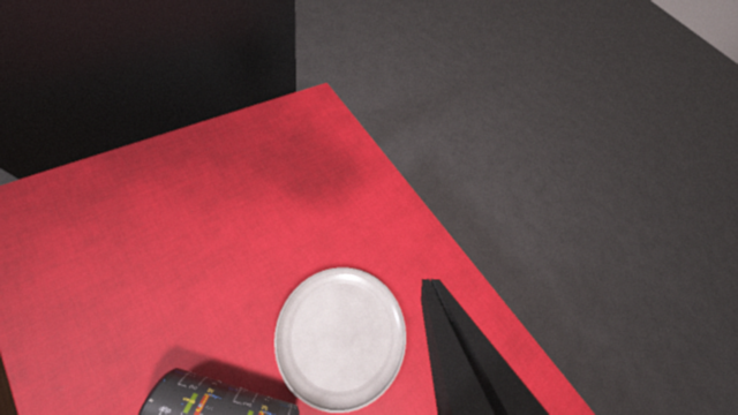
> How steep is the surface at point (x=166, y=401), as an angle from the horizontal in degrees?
11
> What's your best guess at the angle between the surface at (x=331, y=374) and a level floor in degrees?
0
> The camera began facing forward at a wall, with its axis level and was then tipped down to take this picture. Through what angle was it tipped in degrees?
61
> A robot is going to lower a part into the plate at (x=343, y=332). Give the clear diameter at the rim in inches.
6
